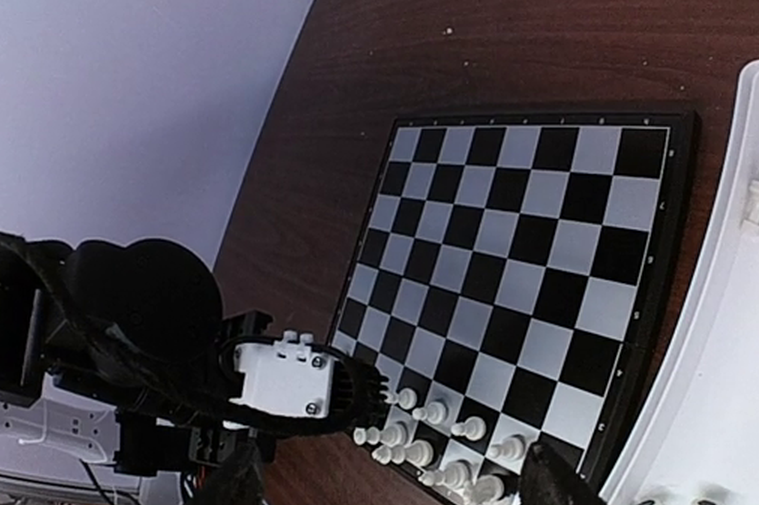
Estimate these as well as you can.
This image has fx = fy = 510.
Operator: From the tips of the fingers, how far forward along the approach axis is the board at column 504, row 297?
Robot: 8.2 inches
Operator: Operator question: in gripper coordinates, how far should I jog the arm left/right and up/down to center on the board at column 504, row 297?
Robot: 3.0 inches to the right / 4.0 inches down
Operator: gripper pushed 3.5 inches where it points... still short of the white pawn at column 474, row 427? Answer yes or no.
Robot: yes
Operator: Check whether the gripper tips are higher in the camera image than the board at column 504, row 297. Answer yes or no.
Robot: no
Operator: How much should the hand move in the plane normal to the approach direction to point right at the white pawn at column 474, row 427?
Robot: 2.2 inches to the right / 6.5 inches down
